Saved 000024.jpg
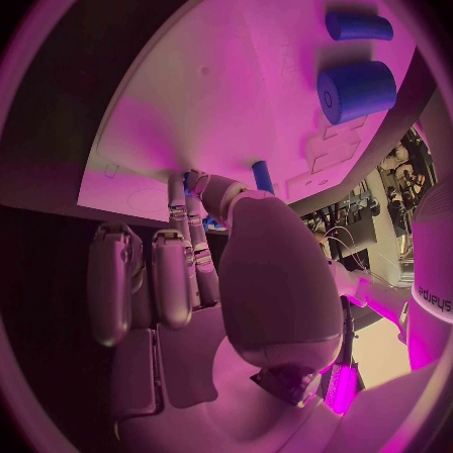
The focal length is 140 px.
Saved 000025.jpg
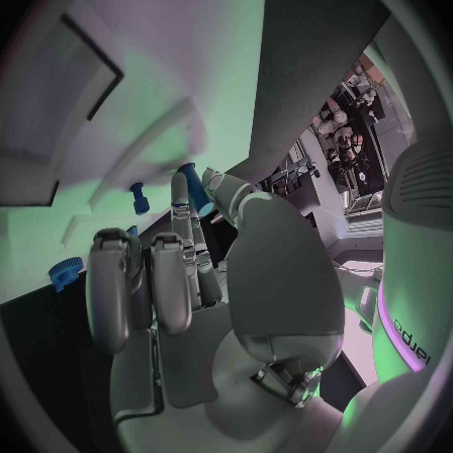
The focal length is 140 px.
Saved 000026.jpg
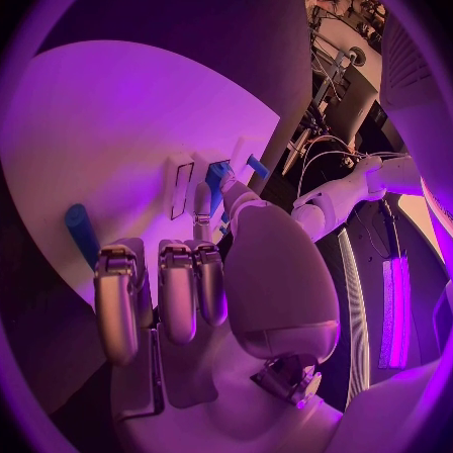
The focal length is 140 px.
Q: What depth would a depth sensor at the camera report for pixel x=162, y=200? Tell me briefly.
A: Pixel x=162, y=200 sits about 0.125 metres away.
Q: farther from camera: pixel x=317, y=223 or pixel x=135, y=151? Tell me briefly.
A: pixel x=317, y=223
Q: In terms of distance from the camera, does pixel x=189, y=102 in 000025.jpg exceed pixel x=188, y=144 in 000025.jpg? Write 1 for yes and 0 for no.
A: 0
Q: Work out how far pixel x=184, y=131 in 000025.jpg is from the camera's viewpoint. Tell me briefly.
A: Maybe 0.082 metres.
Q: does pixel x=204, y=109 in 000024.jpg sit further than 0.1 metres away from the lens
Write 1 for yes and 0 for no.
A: 0
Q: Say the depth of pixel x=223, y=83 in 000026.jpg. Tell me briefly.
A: It's about 0.098 metres away.
